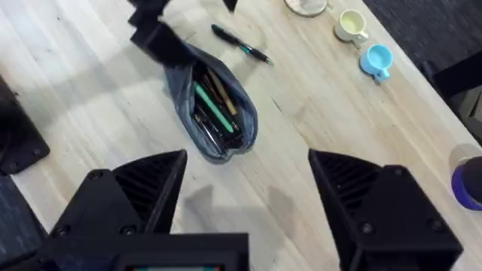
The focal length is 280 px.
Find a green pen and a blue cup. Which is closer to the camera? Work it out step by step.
Green pen: at (198, 89), depth ≈ 48.6 cm
Blue cup: at (377, 57), depth ≈ 57.1 cm
Compare the depths: 48.6 < 57.1
Answer: green pen
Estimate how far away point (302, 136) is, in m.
0.539
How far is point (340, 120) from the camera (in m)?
0.556
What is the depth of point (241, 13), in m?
0.573
